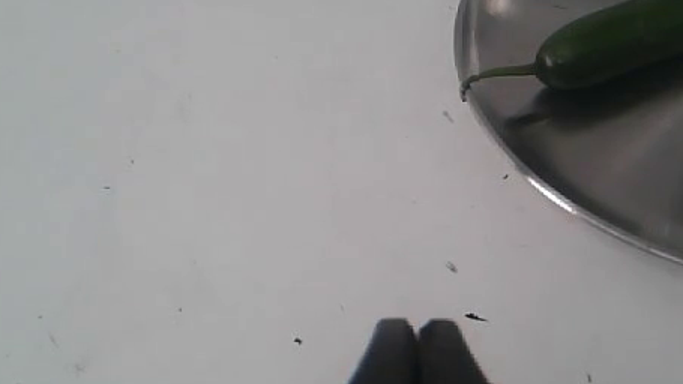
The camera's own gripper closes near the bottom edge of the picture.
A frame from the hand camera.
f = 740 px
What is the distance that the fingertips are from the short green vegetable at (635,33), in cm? 21.4
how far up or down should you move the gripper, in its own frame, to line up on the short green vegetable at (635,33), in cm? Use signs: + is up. 2.2
